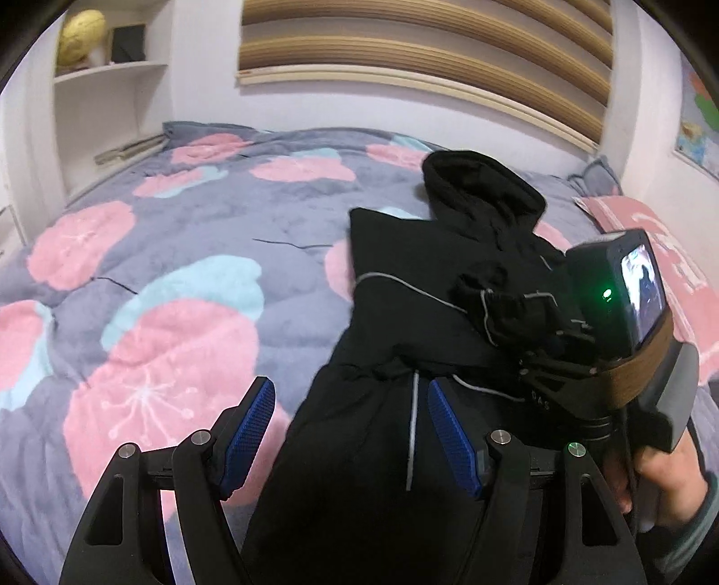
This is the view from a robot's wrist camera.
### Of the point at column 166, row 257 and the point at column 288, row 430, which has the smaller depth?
The point at column 288, row 430.

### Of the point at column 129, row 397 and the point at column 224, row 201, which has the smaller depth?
The point at column 129, row 397.

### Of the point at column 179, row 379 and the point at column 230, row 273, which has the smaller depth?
The point at column 179, row 379.

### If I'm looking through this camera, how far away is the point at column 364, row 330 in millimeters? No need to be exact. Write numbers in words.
Two hundred twenty-six millimetres.

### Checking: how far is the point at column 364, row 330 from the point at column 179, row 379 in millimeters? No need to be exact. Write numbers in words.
One hundred sixty-six millimetres.

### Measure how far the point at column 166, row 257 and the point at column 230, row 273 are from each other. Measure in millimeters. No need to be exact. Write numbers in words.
One hundred fourteen millimetres.

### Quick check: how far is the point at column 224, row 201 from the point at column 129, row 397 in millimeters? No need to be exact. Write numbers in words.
Three hundred eighty millimetres.

